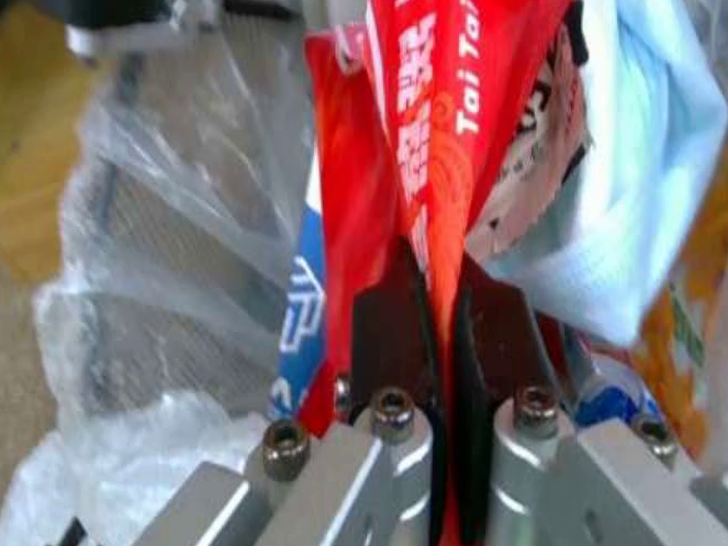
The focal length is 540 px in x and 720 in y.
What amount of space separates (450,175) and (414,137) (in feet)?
0.037

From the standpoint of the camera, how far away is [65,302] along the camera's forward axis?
0.467 feet

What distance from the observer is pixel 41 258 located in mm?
604

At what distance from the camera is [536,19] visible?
11.7 centimetres

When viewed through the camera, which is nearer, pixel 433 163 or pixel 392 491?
pixel 392 491

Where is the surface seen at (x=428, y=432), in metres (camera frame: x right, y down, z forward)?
(0.011, 0.020, 0.087)

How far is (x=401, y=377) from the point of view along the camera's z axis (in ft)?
0.318

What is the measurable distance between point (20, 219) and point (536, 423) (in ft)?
2.055

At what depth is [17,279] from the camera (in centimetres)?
62.0

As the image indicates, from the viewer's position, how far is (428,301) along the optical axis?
0.113 metres

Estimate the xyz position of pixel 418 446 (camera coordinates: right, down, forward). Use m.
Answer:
(0.009, 0.021, 0.085)

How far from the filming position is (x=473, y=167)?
0.113m

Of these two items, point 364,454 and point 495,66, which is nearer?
point 364,454

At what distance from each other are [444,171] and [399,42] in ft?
0.078

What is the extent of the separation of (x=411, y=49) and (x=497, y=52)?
19 millimetres

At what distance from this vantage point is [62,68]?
2.094ft

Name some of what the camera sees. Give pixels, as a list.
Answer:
- red wrapper [447,49]
